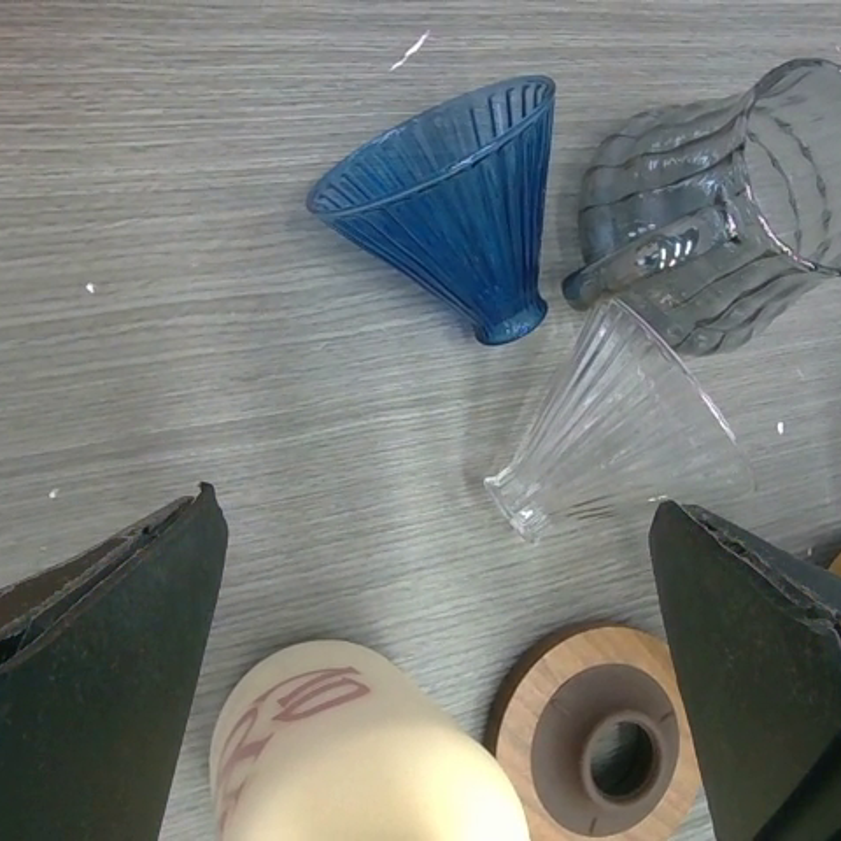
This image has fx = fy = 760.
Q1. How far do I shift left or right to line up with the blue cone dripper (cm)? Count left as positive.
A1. +0.4

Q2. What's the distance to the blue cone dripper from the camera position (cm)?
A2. 24.0

